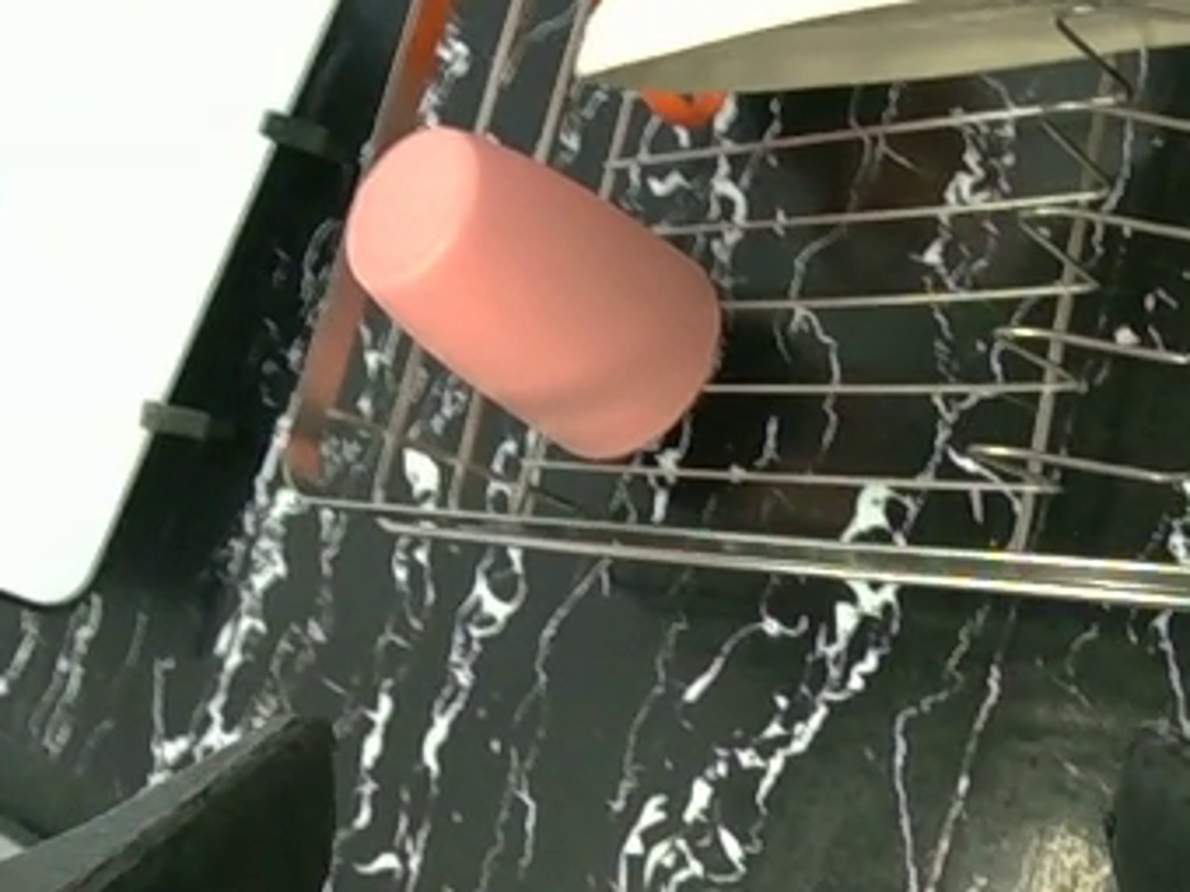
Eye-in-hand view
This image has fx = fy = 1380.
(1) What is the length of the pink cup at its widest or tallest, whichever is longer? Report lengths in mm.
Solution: 121 mm.
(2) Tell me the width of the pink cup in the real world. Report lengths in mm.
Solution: 67 mm.
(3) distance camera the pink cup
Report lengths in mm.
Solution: 396 mm.
